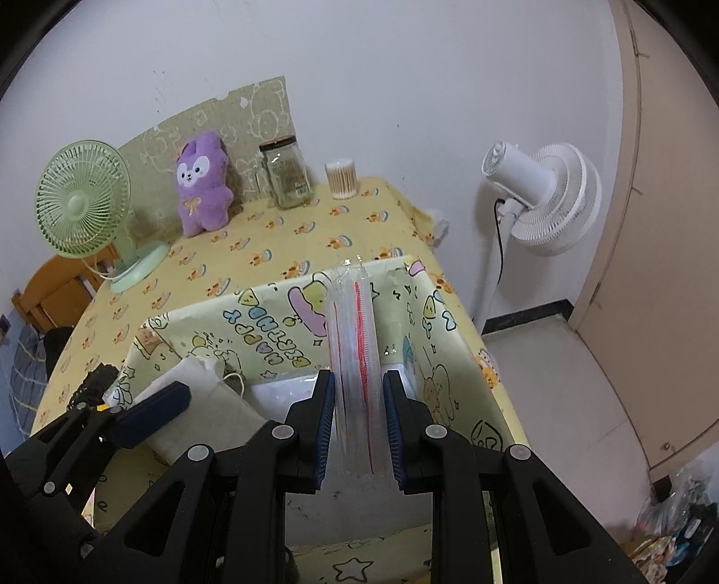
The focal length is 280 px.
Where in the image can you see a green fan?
(85,201)

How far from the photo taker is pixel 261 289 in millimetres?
156

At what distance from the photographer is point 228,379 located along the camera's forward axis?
19.4cm

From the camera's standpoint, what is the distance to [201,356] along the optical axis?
17.6 centimetres

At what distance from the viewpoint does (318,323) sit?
17.4 cm

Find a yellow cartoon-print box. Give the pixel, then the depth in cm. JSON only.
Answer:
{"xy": [252, 323], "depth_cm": 16.5}

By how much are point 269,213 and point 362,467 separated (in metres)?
0.509

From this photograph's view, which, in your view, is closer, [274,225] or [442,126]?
[274,225]

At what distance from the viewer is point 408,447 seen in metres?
0.073

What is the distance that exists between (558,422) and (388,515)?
1006 millimetres

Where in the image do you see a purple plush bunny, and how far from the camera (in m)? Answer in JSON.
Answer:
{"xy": [201, 184], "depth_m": 0.448}

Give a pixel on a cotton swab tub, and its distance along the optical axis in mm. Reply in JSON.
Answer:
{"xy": [343, 178], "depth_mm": 475}

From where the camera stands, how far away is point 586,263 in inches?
33.47

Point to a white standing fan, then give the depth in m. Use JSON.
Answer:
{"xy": [539, 198], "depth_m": 0.462}

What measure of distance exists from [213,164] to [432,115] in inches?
19.24

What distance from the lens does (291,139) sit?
42.3cm

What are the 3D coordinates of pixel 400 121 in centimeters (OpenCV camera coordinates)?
(9.6, -41.9, 50.9)

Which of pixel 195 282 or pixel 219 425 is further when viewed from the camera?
pixel 195 282

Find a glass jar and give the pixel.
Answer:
[287, 173]

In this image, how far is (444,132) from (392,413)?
0.660m

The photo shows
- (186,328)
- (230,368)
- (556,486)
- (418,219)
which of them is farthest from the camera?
(418,219)

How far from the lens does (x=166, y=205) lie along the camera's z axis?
54.1 centimetres

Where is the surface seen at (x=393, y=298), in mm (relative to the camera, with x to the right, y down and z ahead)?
(23, -7, 174)
